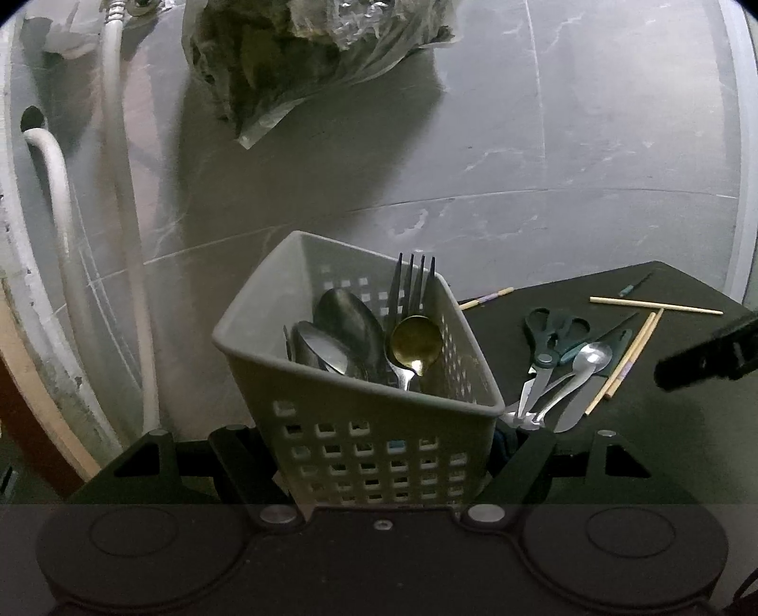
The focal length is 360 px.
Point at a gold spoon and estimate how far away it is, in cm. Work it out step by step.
Pixel: (417, 339)
Endpoints: (399, 363), (433, 322)
Size in pixels = sqrt((433 - 399)^2 + (363 - 322)^2) = 53 px
Actual size: about 2.9 cm
Distance = focal length * actual size / size in pixels = 360 * 2.9 / 53 = 19.7 cm
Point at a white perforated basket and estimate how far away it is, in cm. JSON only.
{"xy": [346, 441], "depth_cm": 10.6}
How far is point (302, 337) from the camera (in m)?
0.160
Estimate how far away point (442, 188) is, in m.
0.406
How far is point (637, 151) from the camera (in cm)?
43.5
